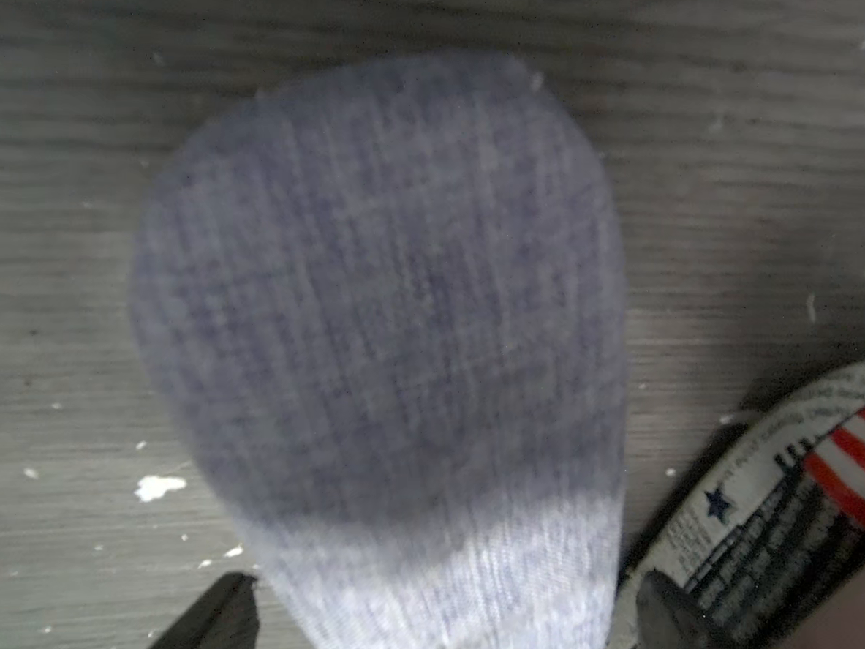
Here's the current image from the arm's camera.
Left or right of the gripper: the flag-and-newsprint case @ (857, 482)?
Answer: right
